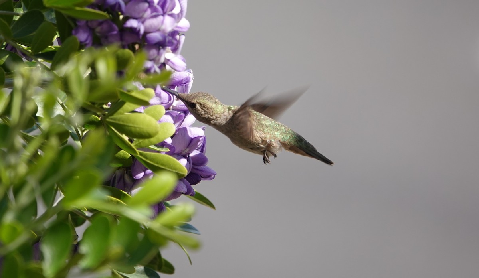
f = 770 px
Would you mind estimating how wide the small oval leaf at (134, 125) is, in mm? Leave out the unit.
13
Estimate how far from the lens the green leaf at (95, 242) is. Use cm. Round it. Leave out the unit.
36
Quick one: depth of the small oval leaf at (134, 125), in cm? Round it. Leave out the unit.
40
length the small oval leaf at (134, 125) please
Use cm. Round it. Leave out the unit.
3
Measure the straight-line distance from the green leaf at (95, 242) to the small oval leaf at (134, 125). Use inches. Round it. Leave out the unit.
3
